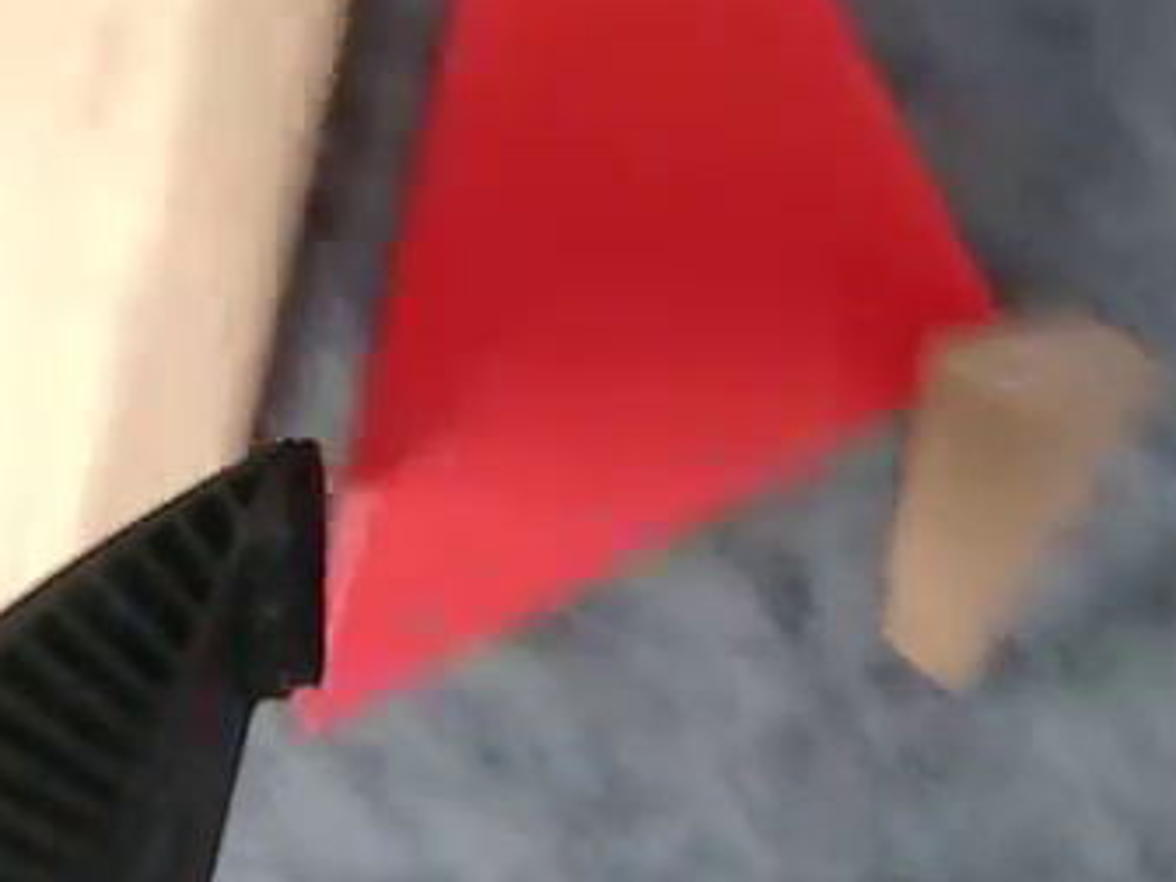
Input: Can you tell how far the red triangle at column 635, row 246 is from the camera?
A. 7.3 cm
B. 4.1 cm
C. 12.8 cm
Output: C. 12.8 cm
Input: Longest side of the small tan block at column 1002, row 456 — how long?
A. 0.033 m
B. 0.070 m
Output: A. 0.033 m
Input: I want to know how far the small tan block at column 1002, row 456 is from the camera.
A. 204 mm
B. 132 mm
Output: B. 132 mm
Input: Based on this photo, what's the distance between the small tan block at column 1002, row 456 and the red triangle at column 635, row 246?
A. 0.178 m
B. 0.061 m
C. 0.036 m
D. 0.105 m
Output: C. 0.036 m
